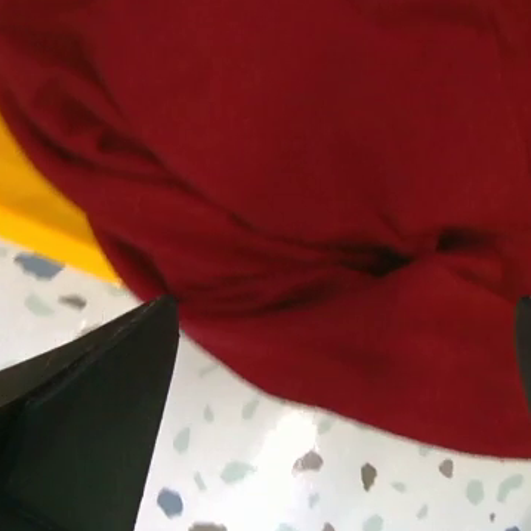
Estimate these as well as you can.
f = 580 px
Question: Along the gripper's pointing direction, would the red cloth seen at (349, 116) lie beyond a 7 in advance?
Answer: no

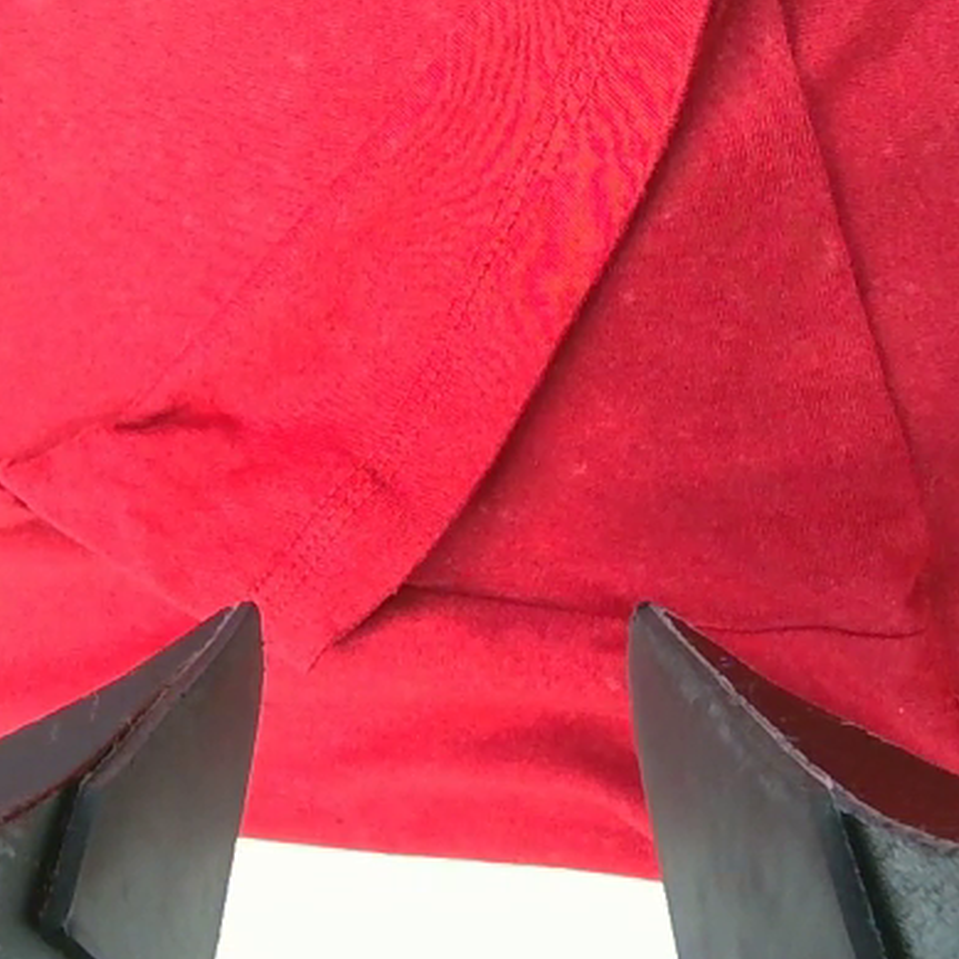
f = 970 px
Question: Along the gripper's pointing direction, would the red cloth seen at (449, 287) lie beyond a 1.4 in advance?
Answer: yes

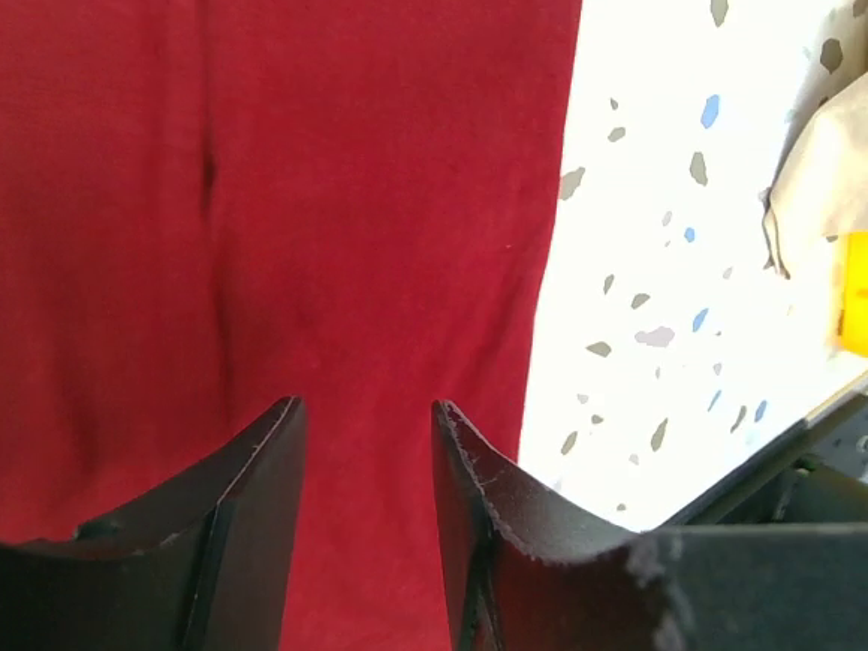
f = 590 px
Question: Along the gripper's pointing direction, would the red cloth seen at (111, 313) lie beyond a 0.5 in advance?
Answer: yes

